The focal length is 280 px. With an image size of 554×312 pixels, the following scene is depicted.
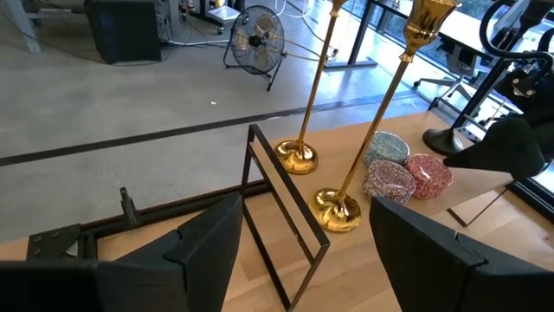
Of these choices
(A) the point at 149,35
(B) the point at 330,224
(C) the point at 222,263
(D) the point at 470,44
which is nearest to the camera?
(C) the point at 222,263

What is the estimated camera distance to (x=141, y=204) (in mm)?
1449

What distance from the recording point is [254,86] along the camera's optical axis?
8.105 ft

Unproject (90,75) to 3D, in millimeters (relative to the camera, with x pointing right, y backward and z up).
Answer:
(-1491, -2186, 654)

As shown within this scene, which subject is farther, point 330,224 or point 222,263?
point 330,224

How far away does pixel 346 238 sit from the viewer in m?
0.324

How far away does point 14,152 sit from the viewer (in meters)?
1.548

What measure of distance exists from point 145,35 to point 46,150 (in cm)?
123.5

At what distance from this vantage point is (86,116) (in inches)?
72.79

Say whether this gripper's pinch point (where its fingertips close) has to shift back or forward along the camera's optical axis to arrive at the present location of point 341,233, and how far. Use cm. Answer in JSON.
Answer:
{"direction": "forward", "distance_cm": 21.8}

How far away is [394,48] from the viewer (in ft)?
12.242

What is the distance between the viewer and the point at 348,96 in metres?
2.600

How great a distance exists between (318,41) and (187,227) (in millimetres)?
3688

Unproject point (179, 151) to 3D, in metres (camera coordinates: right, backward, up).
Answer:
(-0.630, -1.763, 0.048)

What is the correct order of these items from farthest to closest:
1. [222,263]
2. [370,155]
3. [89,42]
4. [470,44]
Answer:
[89,42]
[470,44]
[370,155]
[222,263]

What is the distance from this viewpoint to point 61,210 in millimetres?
1351

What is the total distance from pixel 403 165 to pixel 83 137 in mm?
1920

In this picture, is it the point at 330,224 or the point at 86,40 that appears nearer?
the point at 330,224

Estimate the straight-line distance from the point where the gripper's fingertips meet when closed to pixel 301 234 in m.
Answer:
0.215

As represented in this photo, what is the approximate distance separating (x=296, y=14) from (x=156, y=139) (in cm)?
303.6

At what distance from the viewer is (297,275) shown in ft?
1.426

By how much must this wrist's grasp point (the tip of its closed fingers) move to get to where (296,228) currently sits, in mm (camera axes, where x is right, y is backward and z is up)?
(9, -213, -61)

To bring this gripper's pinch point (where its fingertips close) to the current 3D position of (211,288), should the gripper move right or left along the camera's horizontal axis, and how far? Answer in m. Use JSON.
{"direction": "left", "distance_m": 0.028}

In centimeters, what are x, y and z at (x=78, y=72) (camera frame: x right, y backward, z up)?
(-159.0, -218.9, 68.2)

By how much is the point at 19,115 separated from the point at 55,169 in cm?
59.2

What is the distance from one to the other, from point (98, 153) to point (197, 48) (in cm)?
159.1

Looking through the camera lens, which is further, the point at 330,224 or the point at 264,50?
the point at 264,50
